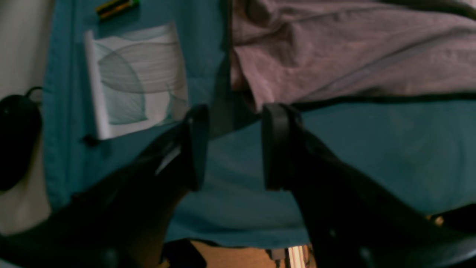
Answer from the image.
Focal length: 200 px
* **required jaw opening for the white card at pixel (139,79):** 11.2 cm
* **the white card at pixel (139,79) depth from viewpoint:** 24.0 cm
